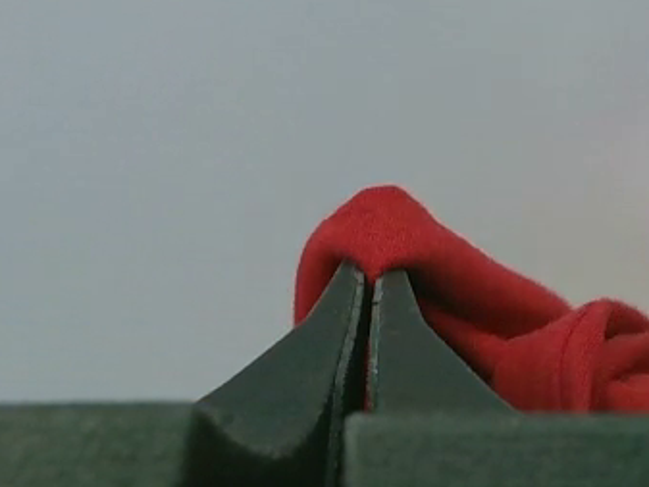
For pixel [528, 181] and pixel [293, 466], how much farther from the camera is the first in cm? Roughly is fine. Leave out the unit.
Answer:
59
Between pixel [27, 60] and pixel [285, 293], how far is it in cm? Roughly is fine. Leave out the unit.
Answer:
23
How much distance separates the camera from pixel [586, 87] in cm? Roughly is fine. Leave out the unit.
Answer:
64
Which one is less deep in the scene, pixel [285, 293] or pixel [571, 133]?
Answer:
pixel [285, 293]
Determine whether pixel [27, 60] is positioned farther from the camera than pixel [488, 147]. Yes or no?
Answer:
No
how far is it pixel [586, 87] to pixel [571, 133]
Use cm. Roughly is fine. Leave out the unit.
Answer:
4
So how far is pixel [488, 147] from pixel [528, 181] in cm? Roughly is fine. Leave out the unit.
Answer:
6
